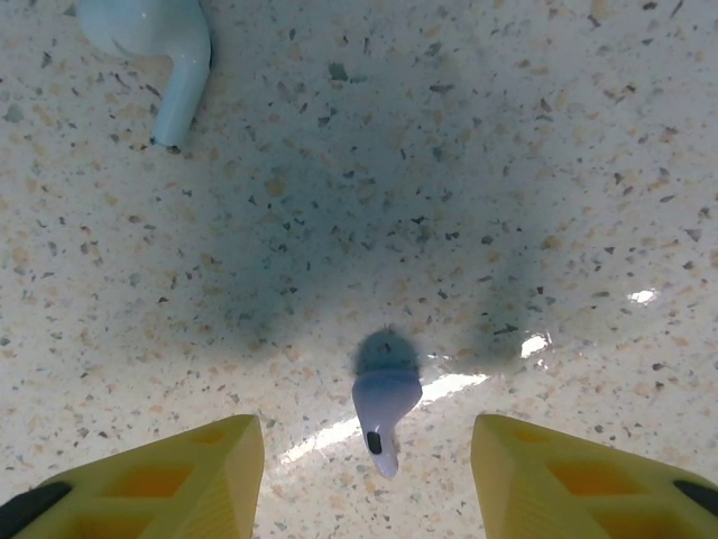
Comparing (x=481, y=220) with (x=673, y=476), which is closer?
(x=673, y=476)

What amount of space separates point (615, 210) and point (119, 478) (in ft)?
0.35

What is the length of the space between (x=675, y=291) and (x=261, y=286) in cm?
9.5

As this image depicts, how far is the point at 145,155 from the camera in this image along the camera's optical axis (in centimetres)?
9.6

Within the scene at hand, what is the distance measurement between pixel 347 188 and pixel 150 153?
4.4 cm

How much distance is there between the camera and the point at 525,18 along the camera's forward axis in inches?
3.27

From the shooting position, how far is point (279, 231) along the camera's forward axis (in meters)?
0.10

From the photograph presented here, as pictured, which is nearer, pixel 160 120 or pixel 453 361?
pixel 160 120

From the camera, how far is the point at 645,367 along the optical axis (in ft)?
0.34

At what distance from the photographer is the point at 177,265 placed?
10.4 centimetres

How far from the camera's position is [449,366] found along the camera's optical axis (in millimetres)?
108

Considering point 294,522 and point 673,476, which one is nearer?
point 673,476

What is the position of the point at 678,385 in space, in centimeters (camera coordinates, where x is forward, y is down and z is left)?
(10.5, 2.7, -7.7)

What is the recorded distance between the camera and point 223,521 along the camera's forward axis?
0.07m

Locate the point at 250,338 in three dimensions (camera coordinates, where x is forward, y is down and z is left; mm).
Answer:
(109, 16, 27)

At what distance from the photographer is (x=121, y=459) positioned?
2.79 inches

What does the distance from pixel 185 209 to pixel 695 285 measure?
0.380 feet
